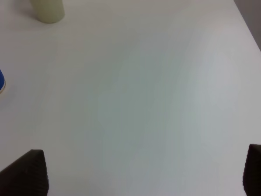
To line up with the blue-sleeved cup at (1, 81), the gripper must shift left.
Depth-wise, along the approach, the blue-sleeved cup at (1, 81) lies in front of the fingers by 28.4 cm.
